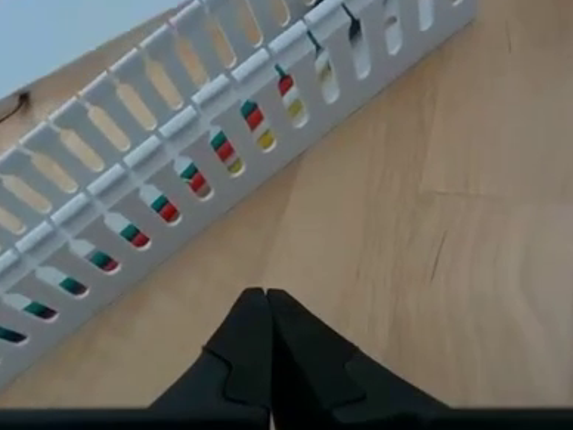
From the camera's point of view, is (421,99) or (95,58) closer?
(421,99)

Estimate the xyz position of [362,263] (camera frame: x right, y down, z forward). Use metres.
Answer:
(0.023, 0.015, 0.154)

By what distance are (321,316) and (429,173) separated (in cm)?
5.9

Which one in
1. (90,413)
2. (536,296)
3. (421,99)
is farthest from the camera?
(421,99)

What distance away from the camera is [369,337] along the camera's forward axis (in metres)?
0.14

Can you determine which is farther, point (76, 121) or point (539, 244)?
point (76, 121)

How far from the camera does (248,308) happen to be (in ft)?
0.31

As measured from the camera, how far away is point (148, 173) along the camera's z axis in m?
0.15

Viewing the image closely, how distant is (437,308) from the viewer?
141 mm

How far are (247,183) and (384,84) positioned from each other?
63mm

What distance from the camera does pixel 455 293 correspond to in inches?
5.59

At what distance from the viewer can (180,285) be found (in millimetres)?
169

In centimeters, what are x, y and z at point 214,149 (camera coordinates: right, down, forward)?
(-2.4, -2.2, 15.8)

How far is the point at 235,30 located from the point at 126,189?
7.9 centimetres

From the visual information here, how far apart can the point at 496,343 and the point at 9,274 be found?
0.14 meters

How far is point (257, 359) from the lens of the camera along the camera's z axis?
0.07 m

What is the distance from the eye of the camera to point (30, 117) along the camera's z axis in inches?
10.05

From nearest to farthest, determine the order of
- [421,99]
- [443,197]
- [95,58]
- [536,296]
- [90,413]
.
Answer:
1. [90,413]
2. [536,296]
3. [443,197]
4. [421,99]
5. [95,58]

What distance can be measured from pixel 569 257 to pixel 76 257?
145 mm

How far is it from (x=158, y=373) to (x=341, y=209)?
83 mm

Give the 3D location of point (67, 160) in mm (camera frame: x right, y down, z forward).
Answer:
(-82, -21, 171)

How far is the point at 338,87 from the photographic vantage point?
0.570 ft

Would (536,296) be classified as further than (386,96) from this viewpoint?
No
